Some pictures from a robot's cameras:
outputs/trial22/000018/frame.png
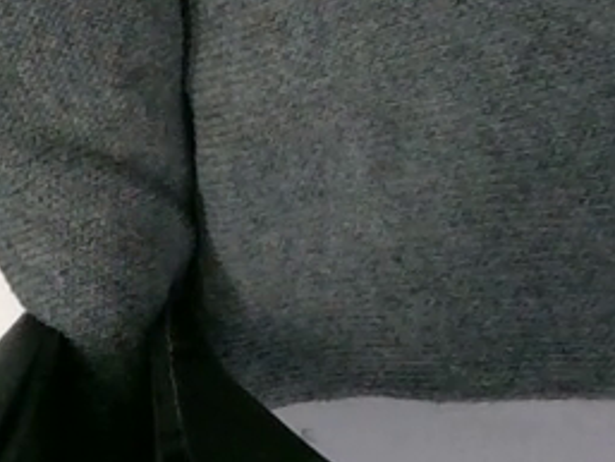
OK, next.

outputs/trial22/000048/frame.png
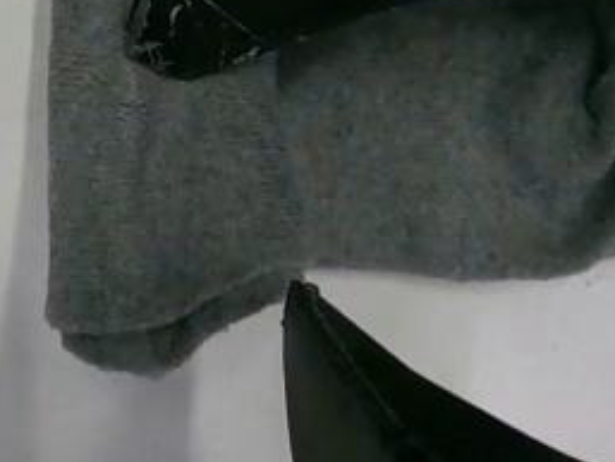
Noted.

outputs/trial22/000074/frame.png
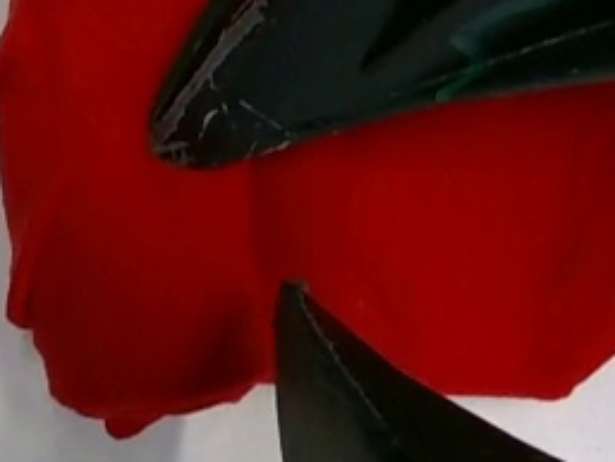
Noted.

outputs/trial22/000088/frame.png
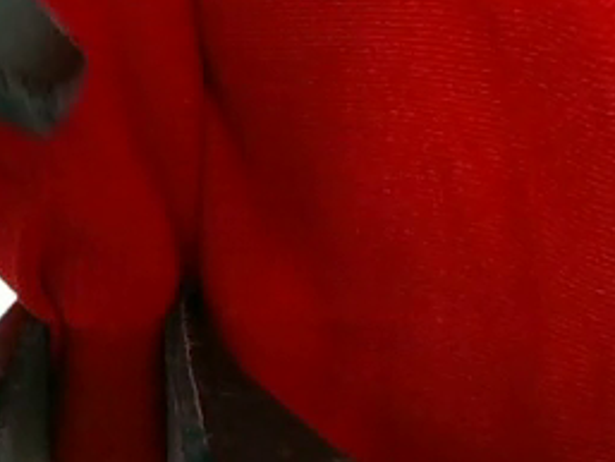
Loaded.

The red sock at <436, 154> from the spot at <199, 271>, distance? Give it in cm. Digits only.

4.0

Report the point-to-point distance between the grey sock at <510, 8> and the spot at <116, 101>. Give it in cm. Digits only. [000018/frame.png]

4.7

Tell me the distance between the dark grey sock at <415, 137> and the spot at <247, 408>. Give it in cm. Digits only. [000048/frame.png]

6.9

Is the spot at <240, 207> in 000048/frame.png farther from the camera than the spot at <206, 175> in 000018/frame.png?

Yes

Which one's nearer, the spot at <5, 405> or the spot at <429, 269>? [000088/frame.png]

spot at <5, 405>

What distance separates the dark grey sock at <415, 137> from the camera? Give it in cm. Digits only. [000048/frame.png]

19.8

